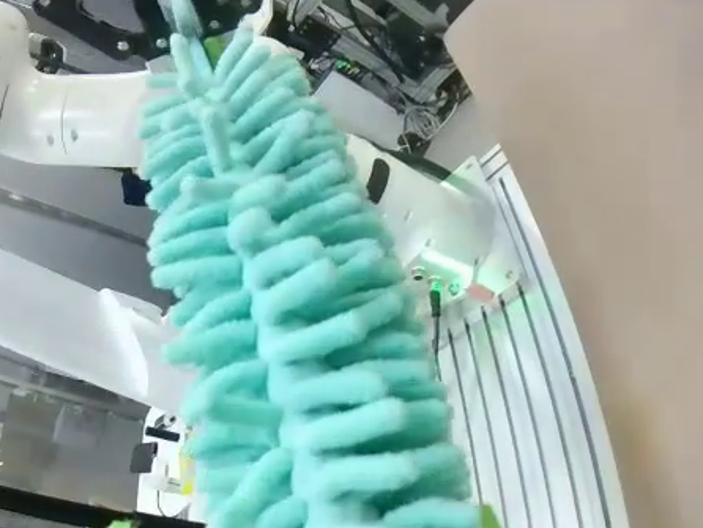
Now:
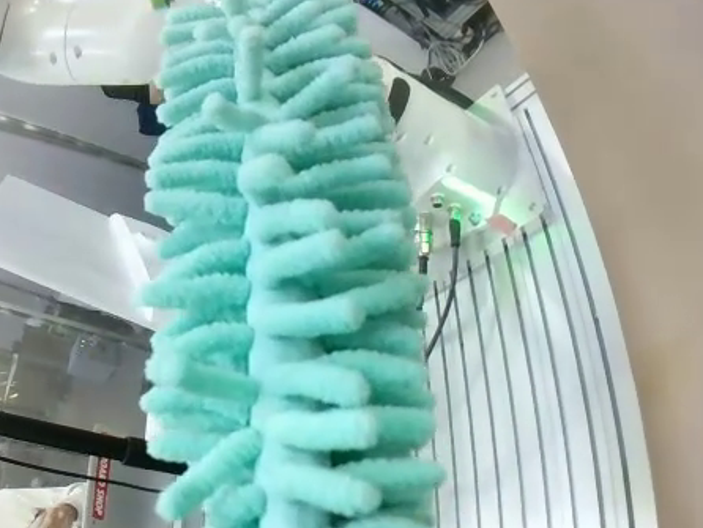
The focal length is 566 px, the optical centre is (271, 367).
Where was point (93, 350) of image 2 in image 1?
[79, 419]
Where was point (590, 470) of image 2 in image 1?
[573, 520]
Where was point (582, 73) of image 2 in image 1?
[552, 147]
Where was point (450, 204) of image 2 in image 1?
[430, 276]
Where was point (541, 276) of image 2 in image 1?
[519, 341]
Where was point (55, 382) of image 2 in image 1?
[40, 450]
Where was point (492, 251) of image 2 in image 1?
[471, 319]
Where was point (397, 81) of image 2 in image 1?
[378, 162]
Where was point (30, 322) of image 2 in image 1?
[16, 391]
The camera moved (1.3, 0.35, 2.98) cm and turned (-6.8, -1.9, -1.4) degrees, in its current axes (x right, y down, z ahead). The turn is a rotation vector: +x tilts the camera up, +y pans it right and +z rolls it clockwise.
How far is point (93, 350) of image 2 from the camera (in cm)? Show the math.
In image 1: (79, 419)
Lens distortion: too large to triangulate
Depth by eye ≈ 319.7 cm
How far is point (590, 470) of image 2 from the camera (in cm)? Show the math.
In image 1: (573, 520)
Lens distortion: too large to triangulate
Depth by eye ≈ 47.0 cm
